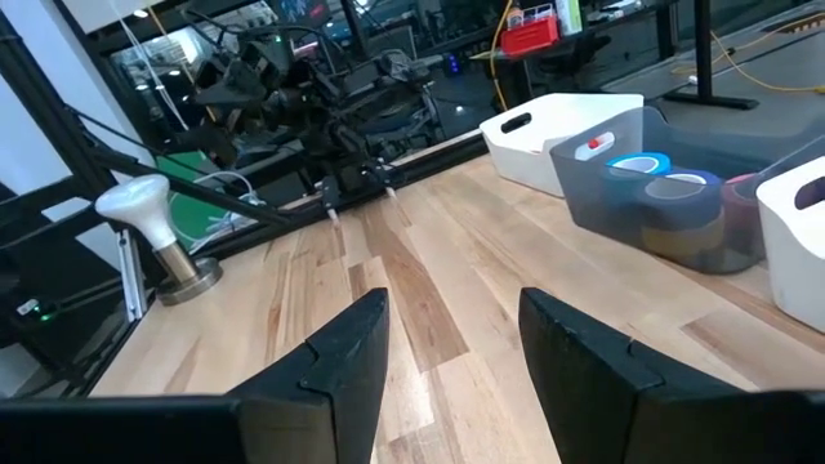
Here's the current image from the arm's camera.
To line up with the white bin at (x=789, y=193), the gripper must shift right.
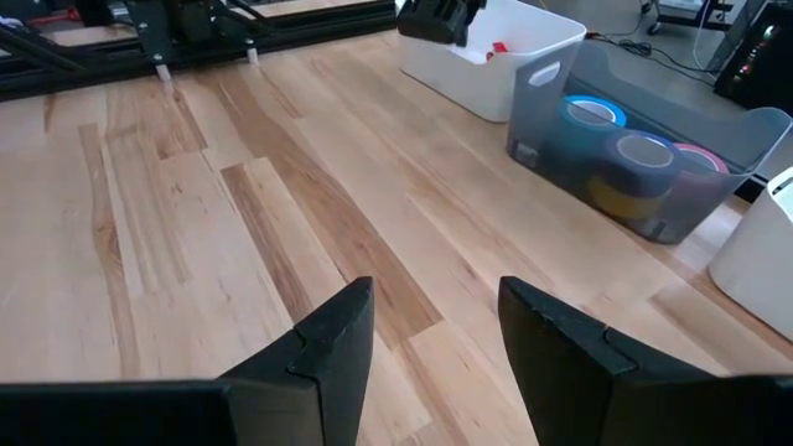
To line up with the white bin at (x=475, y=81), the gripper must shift right.
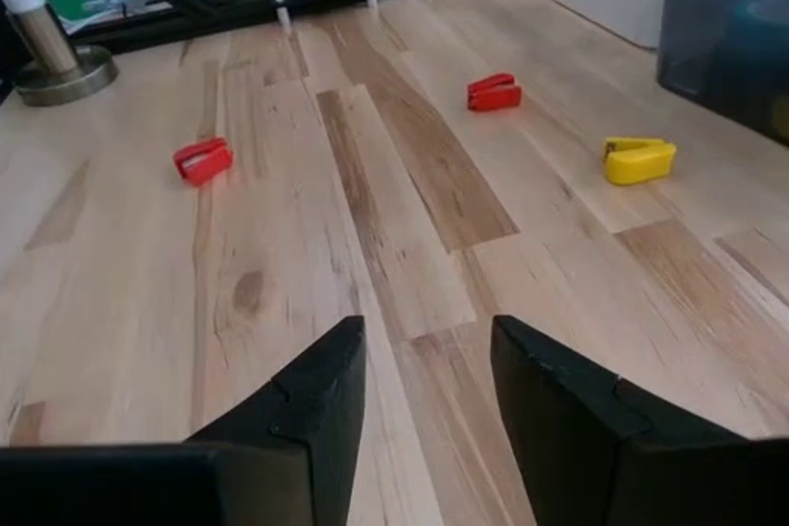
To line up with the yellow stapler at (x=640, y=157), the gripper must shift right.
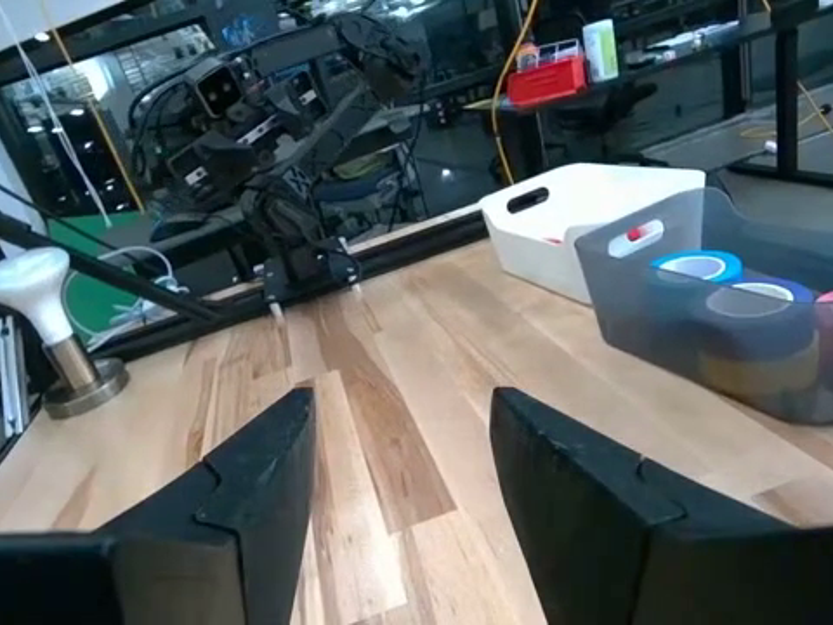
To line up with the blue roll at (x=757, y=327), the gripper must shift right.
